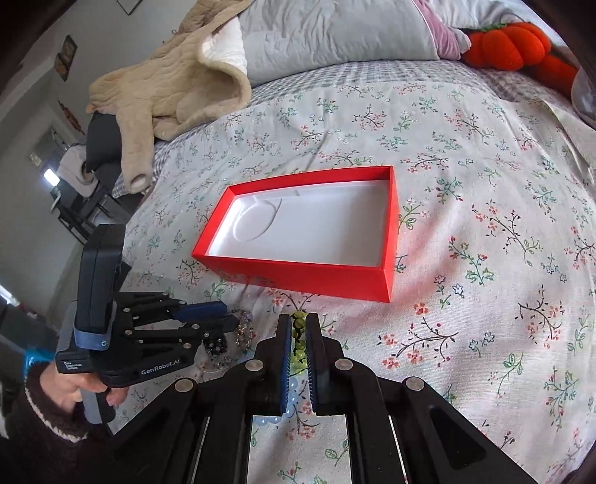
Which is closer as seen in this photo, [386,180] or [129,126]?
[386,180]

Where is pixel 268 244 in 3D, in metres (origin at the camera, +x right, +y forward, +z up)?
(-0.026, 0.200, 0.016)

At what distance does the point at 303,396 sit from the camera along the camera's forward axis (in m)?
0.154

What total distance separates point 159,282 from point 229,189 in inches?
6.89

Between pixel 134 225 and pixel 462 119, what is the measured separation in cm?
71.0

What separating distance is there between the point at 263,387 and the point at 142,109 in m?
1.092

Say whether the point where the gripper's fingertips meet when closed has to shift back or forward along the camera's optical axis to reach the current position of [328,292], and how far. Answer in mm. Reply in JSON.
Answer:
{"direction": "forward", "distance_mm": 52}

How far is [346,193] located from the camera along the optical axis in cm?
18.4

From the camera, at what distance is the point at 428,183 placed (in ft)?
0.664

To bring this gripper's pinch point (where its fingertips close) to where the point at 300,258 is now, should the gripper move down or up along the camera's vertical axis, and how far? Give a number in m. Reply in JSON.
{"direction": "up", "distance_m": 0.039}

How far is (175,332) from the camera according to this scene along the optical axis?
162 mm

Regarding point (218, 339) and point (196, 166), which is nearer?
point (218, 339)

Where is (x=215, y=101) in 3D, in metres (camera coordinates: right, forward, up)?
(-0.272, 0.576, 0.522)

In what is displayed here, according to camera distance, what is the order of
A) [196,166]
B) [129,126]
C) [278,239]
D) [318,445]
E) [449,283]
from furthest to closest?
[129,126]
[196,166]
[278,239]
[449,283]
[318,445]

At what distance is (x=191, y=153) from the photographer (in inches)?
20.44

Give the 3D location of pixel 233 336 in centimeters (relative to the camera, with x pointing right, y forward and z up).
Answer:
(-6.4, 21.2, -7.3)

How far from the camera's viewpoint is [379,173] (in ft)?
0.544

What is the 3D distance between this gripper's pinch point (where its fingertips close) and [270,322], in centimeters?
7.2

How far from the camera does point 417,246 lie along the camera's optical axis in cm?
17.9

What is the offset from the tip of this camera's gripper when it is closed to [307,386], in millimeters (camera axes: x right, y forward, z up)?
(5, 29, -59)

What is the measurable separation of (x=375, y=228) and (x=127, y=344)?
0.202m

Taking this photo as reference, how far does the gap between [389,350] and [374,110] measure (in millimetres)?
346

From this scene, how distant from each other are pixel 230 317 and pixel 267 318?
40 mm

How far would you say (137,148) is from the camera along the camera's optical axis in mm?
659

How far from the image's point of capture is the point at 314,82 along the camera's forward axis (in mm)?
396

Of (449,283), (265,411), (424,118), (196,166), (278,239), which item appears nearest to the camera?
(265,411)
